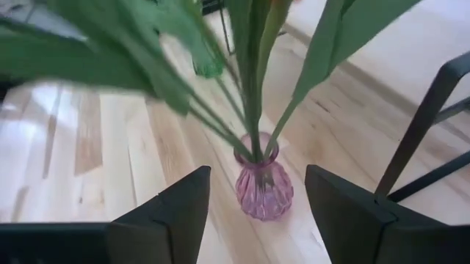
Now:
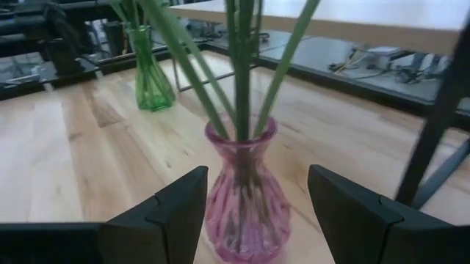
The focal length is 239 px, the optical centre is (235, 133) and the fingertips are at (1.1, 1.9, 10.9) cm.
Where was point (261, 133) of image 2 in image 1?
[269, 156]
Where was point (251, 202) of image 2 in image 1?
[263, 191]
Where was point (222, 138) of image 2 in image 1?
[243, 160]
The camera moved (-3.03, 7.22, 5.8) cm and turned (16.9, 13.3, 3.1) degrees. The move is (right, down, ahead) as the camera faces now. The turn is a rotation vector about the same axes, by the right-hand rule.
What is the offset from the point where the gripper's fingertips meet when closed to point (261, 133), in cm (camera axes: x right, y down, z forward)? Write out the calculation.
Same point in image 1: (269, 156)
Lens distortion: small
With the camera's turn undone = (269, 156) rotated by (-16.9, -13.3, -3.1) degrees = (217, 231)
Shift in y = 231 - 133 = 98 px
Pixels from centre = 231 - 133 = 98 px
Depth = (focal length * move down - pixels from centre * move ahead) / shift = (239 * 7.22 - 98 * 5.8) / 98 = (1725.58 - 568.4) / 98 = 1157.18 / 98 = 11.8 cm
Right of the camera = (x - centre x) * depth / focal length = (261 - 235) * 11.8 / 239 = 1.3 cm
Down from the camera = (y - centre y) * depth / focal length = (133 - 133) * 11.8 / 239 = 0.0 cm
Offset = (right, down, depth) - fingertips = (1.3, 0.0, 11.8) - (1.1, 1.9, 10.9) = (0.2, -1.9, 0.9) cm
Would closing now pinch that exact spot? maybe
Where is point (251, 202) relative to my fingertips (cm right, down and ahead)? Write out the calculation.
Same point in image 1: (263, 191)
Lens distortion: small
With the camera's turn undone = (263, 191) rotated by (-16.9, -13.3, -3.1) degrees = (212, 274)
Shift in y = 274 - 202 = 72 px
Pixels from centre = 274 - 133 = 141 px
Depth = (focal length * move down - pixels from centre * move ahead) / shift = (239 * 7.22 - 141 * 5.8) / 72 = (1725.58 - 817.8) / 72 = 907.78 / 72 = 12.6 cm
Right of the camera = (x - centre x) * depth / focal length = (251 - 235) * 12.6 / 239 = 0.8 cm
Down from the camera = (y - centre y) * depth / focal length = (202 - 133) * 12.6 / 239 = 3.6 cm
Offset = (right, down, depth) - fingertips = (0.8, 3.6, 12.6) - (1.1, 1.9, 10.9) = (-0.3, 1.7, 1.7) cm
Would closing now pinch that exact spot? no
